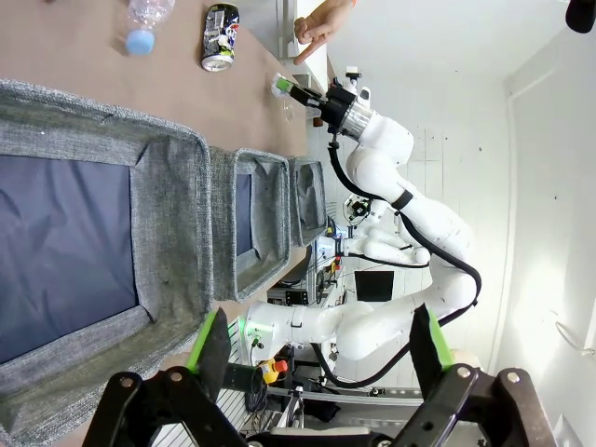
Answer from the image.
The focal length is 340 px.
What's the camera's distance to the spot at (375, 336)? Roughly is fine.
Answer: 874 millimeters
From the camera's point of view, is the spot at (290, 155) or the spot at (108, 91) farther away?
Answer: the spot at (290, 155)
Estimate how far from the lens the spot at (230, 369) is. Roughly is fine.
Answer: 874 millimeters
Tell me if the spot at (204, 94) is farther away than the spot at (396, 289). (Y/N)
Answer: N
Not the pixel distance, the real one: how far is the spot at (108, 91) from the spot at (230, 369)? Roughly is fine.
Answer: 787 millimeters
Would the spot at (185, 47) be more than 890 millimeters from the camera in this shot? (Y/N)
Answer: N
